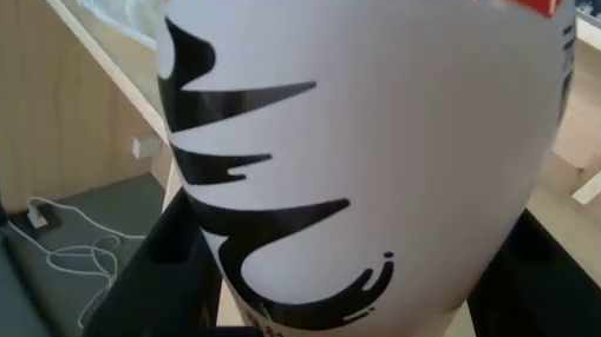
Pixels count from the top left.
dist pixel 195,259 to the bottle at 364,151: 46 mm
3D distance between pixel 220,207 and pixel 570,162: 645 mm
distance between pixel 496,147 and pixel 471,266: 27 mm
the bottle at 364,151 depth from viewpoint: 59 mm
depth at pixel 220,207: 71 mm
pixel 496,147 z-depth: 61 mm
